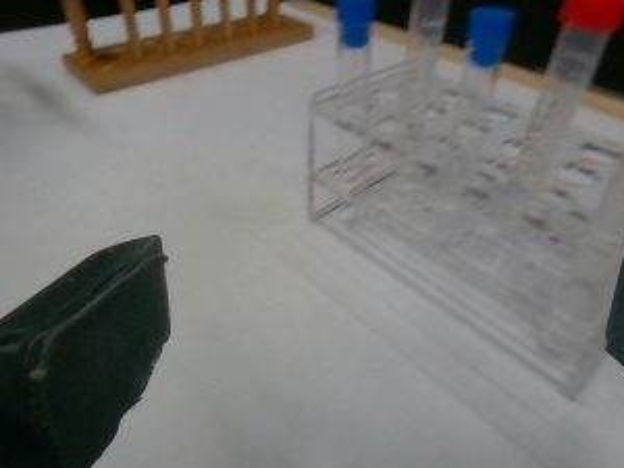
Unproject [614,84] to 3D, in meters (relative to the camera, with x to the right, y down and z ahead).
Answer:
(1.333, -0.660, 1.890)

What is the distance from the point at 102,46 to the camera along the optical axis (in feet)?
1.38

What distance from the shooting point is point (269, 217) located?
0.844ft

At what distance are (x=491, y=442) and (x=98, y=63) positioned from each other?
402 mm

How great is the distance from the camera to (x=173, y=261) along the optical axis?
23.1 centimetres

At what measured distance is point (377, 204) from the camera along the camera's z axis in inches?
8.93

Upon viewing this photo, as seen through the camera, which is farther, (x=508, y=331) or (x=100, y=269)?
(x=508, y=331)

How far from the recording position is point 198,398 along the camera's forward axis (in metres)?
0.17

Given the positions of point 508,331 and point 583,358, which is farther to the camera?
point 508,331

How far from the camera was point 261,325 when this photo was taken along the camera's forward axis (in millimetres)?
200

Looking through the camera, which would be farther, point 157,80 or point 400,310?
point 157,80

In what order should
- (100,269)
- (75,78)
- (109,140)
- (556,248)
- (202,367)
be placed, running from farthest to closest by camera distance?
(75,78)
(109,140)
(202,367)
(556,248)
(100,269)

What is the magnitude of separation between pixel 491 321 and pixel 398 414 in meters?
0.07

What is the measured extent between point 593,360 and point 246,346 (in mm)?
137

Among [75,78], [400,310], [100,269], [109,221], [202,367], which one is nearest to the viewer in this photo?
[100,269]

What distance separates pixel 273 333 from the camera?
196mm

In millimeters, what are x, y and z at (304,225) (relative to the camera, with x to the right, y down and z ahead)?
(-4, -5, 252)

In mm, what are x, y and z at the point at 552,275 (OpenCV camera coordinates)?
(92, 16, 167)

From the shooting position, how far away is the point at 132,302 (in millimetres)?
70

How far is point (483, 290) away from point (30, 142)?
306 millimetres

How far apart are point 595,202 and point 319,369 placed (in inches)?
4.78

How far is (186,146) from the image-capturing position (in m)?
0.32

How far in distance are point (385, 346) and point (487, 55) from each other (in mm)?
125
